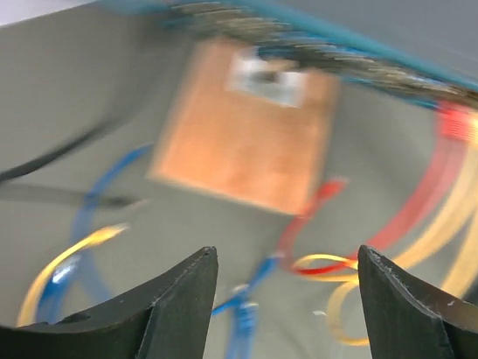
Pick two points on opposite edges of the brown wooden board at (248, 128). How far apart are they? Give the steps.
Real span ≈ 23.5 cm
Opposite edges: (176, 104), (323, 153)
Apparent span = √((323 - 176)² + (153 - 104)²) = 155 px
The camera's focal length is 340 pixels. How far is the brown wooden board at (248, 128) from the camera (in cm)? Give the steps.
Depth = focal length × real span / apparent span = 340 × 23.5 / 155 = 51.5 cm
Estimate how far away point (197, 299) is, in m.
0.118
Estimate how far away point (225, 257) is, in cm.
46.2
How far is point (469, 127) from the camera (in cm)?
26.2
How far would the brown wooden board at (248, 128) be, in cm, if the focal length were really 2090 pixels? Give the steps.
Depth = focal length × real span / apparent span = 2090 × 23.5 / 155 = 316.9 cm
